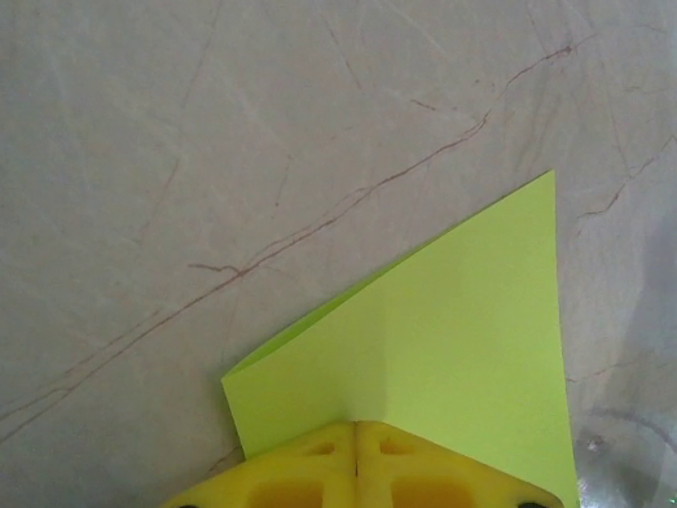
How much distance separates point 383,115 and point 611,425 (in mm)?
165

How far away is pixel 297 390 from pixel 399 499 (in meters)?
0.023

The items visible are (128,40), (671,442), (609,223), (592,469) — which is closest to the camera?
(128,40)

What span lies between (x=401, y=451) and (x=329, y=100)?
0.180 ft

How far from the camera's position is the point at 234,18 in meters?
0.065

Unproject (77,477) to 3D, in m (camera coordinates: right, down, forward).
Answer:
(-0.032, 0.028, 0.063)

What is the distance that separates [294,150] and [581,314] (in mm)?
115

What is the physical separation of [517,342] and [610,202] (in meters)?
0.056

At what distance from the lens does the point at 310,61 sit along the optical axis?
0.241 feet

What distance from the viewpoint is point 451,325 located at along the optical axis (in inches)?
4.21

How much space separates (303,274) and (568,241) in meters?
0.088

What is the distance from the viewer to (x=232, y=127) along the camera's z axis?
6.8 centimetres

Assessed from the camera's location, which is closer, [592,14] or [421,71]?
[421,71]

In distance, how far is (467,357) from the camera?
113mm

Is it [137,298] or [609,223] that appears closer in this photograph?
[137,298]

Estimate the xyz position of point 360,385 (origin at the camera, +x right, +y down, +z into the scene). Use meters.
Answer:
(0.004, 0.024, 0.092)

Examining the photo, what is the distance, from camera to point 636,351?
188 millimetres

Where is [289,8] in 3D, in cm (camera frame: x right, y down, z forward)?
(-0.7, -3.4, 7.0)

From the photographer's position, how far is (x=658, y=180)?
171mm

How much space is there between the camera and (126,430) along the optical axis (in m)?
0.066

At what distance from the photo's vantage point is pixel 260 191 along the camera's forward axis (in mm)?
72

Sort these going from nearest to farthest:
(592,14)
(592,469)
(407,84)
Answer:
(407,84), (592,14), (592,469)
